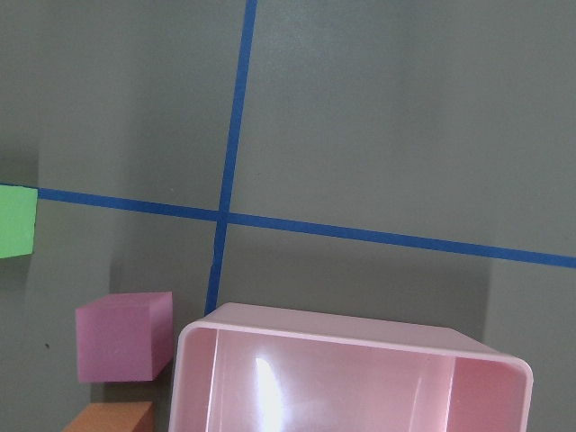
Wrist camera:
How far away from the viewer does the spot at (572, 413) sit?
Roughly 396 millimetres.
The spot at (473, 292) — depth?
I'd say 393 millimetres.
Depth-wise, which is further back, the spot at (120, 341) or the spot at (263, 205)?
The spot at (263, 205) lies farther out.
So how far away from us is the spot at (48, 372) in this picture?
Estimated at 395 millimetres.
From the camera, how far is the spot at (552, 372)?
About 395 millimetres.
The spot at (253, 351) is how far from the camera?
That's 392 millimetres.
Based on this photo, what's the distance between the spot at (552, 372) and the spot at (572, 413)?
I'd say 46 millimetres.
